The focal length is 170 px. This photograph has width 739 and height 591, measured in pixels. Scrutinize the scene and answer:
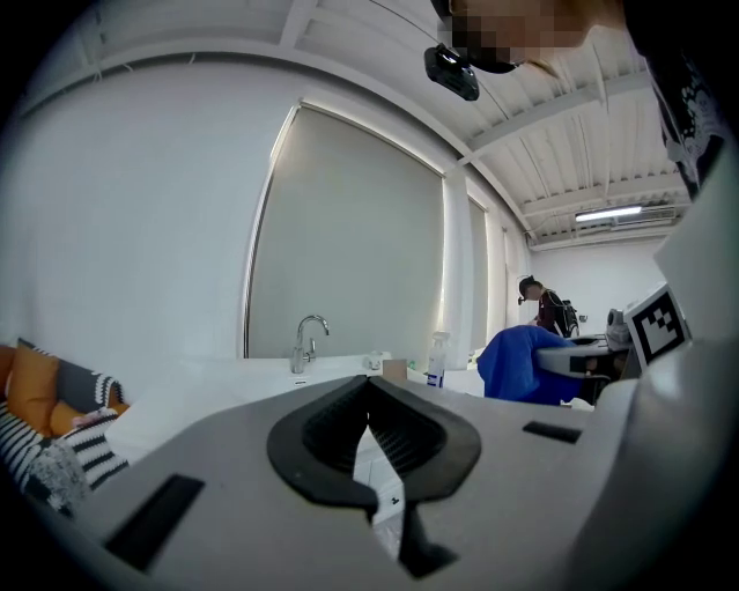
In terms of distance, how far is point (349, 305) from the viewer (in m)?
1.094

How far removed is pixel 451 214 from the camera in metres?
1.645

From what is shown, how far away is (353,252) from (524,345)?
105.1 centimetres

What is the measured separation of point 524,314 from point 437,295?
101.99 inches

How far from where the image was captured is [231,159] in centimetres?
60.0

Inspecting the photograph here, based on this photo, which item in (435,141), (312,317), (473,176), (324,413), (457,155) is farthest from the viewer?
(473,176)

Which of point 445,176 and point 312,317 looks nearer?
point 312,317

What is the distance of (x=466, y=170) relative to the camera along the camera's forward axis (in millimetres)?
1728

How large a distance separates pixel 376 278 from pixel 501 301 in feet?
7.853

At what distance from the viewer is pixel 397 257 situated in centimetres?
131.2

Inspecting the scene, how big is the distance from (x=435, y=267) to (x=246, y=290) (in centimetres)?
148.5

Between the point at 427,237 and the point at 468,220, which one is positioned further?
the point at 468,220

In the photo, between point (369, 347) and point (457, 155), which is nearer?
point (369, 347)

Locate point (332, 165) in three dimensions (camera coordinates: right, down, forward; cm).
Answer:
(-25.9, -91.6, 105.2)

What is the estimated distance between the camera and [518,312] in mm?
2587

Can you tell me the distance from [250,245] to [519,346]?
3.410 ft

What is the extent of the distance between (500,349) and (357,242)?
42.15 inches

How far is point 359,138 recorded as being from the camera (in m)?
1.163

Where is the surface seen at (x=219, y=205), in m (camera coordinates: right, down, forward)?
(-0.687, -0.415, 0.596)

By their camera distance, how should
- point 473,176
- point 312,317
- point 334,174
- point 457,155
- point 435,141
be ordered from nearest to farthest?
point 312,317 < point 334,174 < point 435,141 < point 457,155 < point 473,176

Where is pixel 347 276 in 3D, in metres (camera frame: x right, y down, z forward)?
(-0.139, -0.117, 1.091)

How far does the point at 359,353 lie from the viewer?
112.3 cm

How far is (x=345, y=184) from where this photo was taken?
3.617 feet
